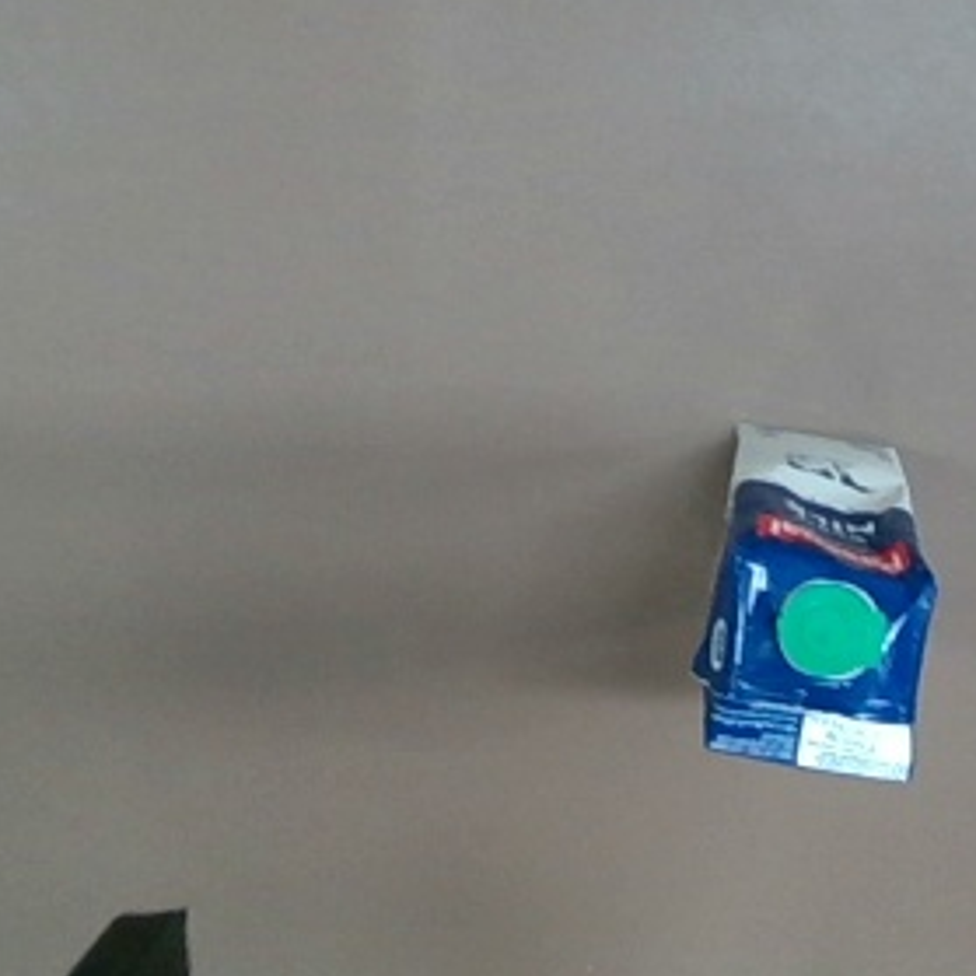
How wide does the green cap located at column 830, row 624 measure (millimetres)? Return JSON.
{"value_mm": 34}

